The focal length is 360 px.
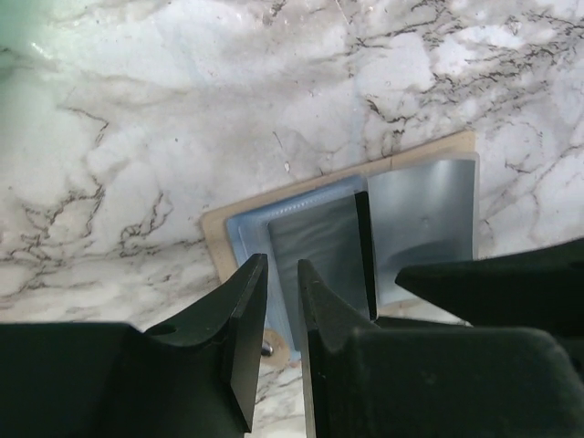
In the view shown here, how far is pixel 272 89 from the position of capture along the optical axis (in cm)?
15.8

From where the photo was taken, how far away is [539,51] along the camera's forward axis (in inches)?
7.89

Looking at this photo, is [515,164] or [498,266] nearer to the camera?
[498,266]

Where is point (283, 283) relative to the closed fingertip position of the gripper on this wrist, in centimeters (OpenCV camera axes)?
(0.0, 1.3, 4.3)

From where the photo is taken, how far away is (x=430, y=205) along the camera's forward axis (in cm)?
20.9

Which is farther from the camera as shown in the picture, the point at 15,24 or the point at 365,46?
the point at 365,46

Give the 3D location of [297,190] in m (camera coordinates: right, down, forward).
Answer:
(0.001, -0.017, 0.180)

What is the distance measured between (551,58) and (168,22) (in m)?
0.211

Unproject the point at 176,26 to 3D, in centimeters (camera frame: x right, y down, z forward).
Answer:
(-4.5, -7.6, 13.6)

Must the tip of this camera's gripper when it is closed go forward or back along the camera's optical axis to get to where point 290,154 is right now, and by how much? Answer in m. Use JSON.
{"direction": "forward", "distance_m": 0.023}

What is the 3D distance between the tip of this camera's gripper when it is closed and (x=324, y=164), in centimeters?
6.2

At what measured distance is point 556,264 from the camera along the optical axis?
0.495 feet

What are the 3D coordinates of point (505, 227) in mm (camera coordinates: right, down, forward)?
(147, 3, 248)

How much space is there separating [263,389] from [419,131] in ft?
0.593

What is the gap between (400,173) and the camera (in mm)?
195

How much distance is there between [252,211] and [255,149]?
1.17 inches

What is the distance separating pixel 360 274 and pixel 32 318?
0.164 meters

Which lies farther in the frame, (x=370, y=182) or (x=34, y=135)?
(x=370, y=182)

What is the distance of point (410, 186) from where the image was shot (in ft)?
0.655

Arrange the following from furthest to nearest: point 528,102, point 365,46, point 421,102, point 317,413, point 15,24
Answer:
point 528,102, point 421,102, point 365,46, point 15,24, point 317,413

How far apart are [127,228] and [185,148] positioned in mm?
45

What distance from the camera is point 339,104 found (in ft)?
0.561

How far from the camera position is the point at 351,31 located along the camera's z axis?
6.30 inches

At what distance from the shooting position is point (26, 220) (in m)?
0.143

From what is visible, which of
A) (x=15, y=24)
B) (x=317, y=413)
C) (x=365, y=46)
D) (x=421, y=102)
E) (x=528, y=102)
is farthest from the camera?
(x=528, y=102)

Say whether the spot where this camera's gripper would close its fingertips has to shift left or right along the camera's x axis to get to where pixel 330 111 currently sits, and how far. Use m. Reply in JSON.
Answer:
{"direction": "right", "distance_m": 0.024}
